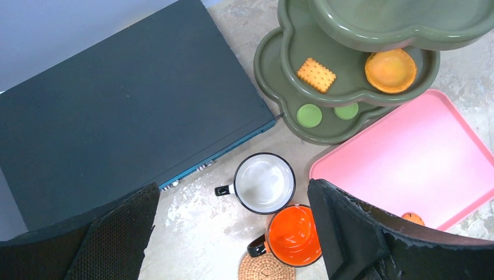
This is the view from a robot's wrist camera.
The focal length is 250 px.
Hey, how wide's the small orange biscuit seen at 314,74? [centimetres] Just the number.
4.6
